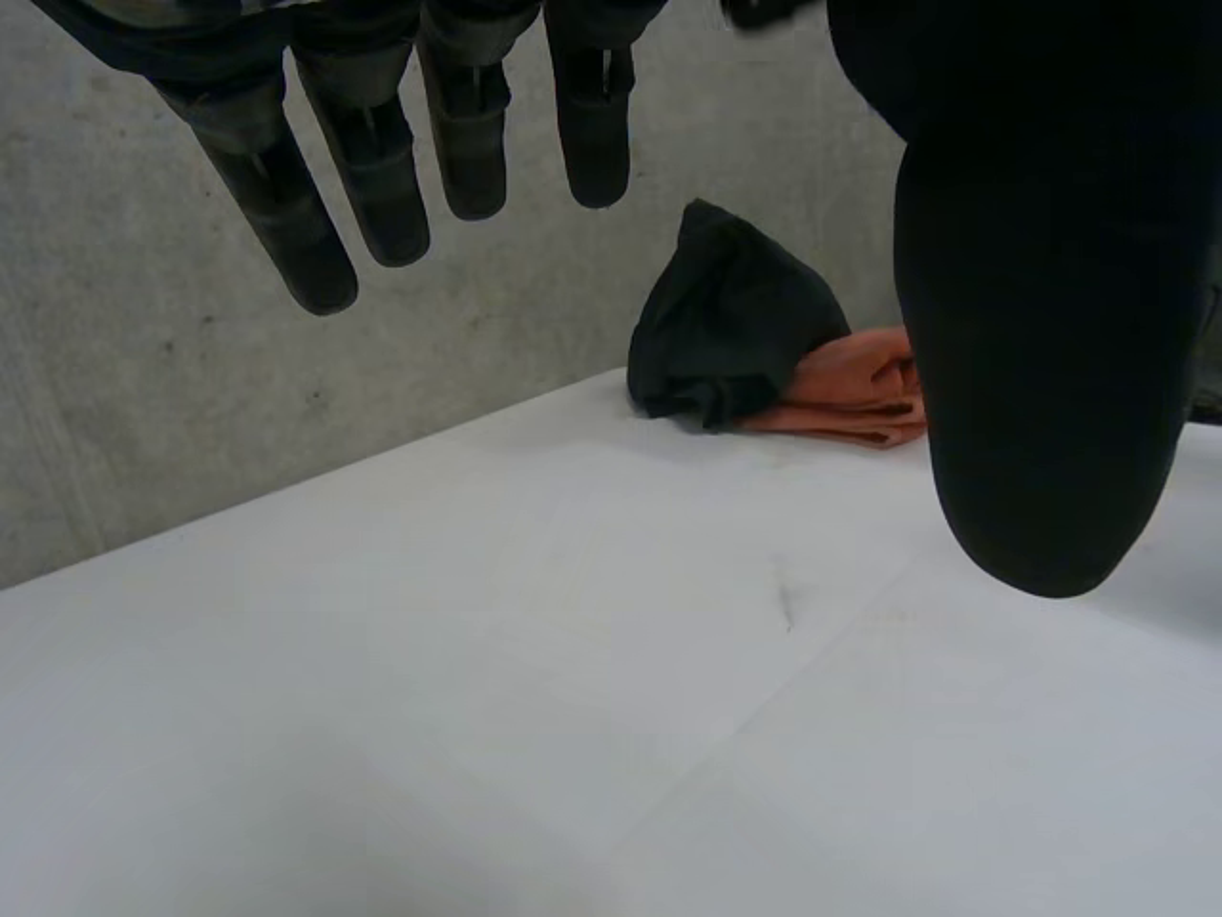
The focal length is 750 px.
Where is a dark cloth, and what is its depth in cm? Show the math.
Position in the image: (736, 310)
Endpoints: (702, 423), (777, 245)
Span in the image = √((777 − 702)² + (423 − 245)²) = 193 px
Actual span ≈ 19.0 cm
Depth = focal length × actual span / span in the image = 750 × 19.0 / 193 = 73.8 cm
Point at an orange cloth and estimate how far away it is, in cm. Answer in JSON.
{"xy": [854, 390], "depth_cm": 61.9}
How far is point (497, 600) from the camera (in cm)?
46.6
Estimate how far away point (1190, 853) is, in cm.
25.1
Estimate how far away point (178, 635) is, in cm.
47.1
